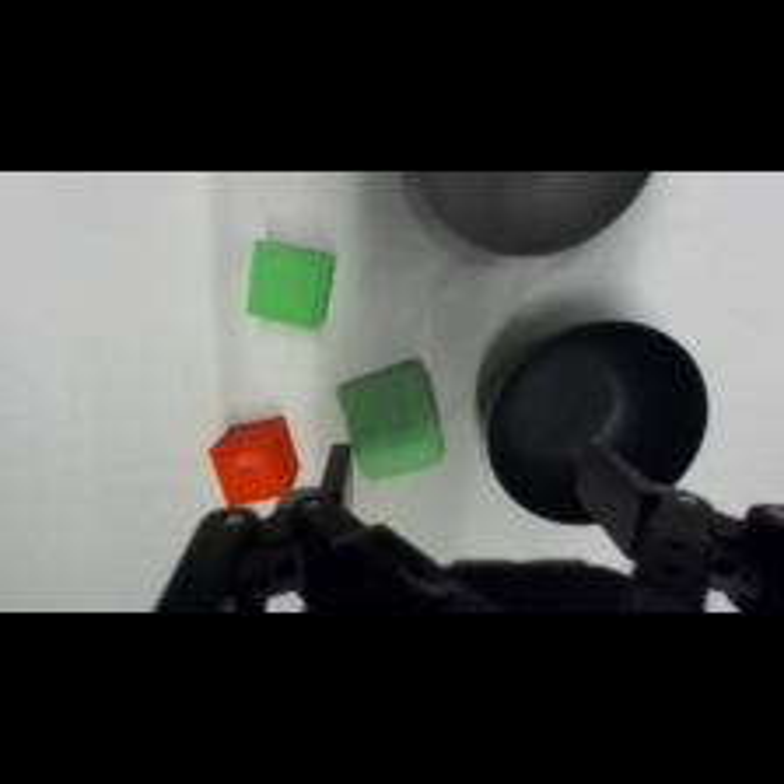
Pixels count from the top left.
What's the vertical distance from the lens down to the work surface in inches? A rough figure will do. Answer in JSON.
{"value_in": 15}
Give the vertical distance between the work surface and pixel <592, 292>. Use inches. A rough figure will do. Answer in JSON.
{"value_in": 0}
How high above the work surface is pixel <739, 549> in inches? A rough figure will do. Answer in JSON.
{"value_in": 11}
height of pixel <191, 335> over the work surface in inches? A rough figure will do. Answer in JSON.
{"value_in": 0}
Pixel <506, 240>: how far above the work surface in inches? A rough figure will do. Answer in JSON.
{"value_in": 1}
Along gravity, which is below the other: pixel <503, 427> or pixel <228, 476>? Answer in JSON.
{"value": "pixel <503, 427>"}
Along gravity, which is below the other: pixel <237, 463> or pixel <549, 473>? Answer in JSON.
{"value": "pixel <549, 473>"}
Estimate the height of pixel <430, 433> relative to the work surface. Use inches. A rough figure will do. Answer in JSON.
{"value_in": 2}
